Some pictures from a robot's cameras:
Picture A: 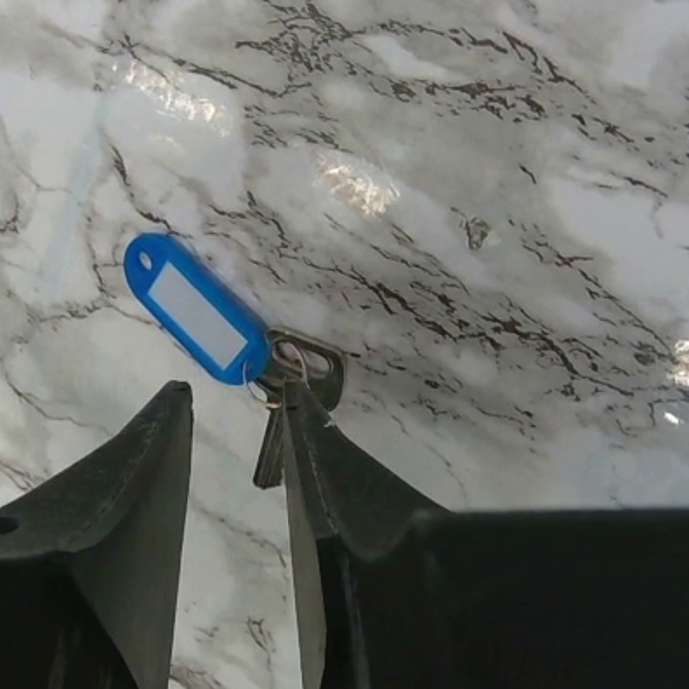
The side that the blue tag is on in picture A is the left.
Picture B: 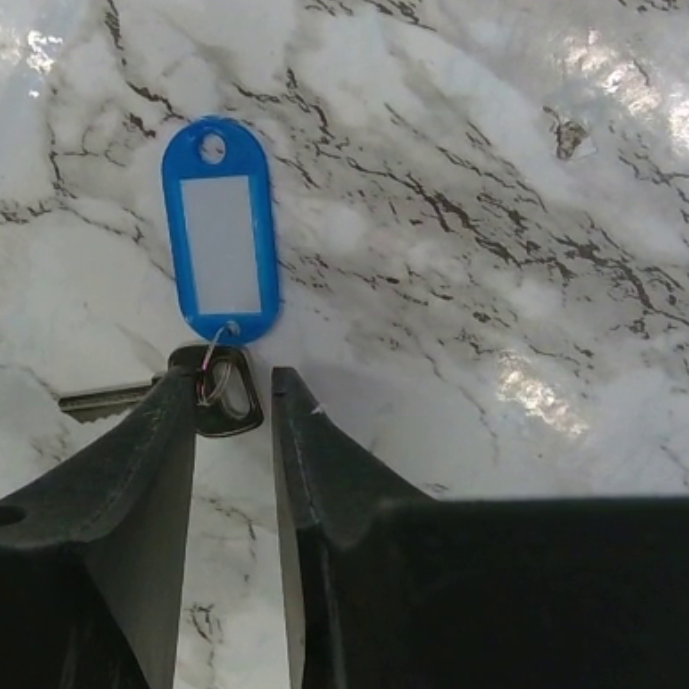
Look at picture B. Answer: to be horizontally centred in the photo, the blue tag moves right.
